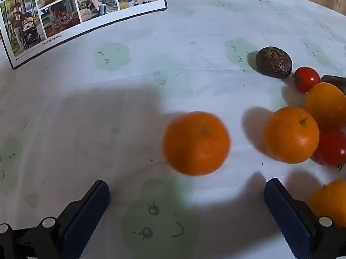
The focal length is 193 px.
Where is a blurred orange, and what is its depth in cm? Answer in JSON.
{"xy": [196, 143], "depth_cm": 9.8}
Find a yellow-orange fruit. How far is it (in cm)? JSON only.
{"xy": [328, 105], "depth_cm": 12.4}
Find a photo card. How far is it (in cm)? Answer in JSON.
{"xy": [79, 3], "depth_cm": 22.2}
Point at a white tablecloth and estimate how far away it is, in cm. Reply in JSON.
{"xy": [157, 53], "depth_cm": 20.2}
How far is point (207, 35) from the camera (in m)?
0.226
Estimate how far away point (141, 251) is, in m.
0.090
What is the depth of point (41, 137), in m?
0.137
